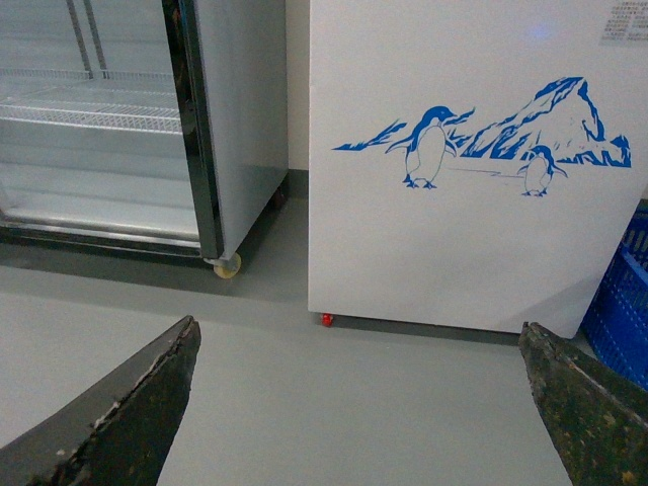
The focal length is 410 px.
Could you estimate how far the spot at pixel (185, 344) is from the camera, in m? Somewhere near 0.090 m.
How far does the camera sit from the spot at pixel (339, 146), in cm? I'd estimate 62.3 cm.
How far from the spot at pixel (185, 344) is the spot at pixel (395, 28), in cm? 55.7 cm or so.
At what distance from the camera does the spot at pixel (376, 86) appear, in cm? 57.0 cm from the camera.
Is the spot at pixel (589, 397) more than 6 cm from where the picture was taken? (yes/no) Yes.
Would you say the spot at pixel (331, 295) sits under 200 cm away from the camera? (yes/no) Yes.
